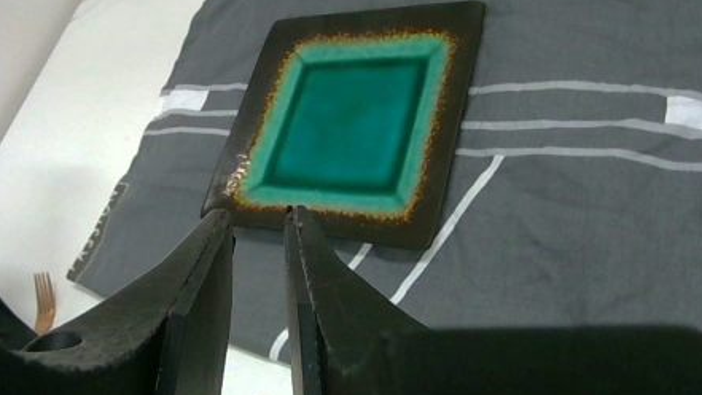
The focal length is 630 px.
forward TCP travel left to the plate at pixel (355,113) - 264 mm
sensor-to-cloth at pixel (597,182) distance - 379 mm
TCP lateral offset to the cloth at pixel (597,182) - Right 198 mm
